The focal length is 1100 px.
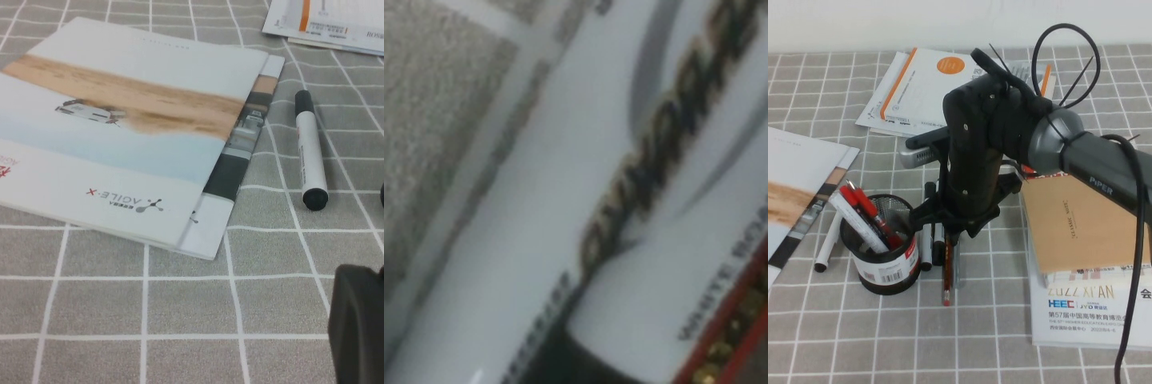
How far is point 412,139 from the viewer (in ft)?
0.437

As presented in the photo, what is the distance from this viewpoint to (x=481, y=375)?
0.127 meters

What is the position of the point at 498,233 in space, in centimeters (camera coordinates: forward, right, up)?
(12.5, -0.9, -0.5)

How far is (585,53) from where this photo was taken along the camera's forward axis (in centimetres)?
12.1

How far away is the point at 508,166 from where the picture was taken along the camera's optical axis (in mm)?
126

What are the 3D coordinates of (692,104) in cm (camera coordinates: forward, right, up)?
(12.1, 1.2, 0.9)

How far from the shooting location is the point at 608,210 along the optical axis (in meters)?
0.123

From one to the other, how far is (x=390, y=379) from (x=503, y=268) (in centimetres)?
2.1

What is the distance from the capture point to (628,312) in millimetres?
125

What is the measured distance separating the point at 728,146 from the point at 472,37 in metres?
0.033

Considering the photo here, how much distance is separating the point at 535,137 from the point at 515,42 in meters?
0.014

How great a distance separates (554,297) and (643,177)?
17 millimetres

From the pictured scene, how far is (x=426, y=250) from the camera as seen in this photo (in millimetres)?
136

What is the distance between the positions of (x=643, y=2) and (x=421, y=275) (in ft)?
0.143

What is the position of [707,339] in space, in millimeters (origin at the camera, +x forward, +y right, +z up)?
(132, 16, -18)

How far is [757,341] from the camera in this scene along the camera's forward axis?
0.136 meters

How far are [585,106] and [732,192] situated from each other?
19 millimetres

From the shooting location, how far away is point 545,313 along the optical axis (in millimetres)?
125
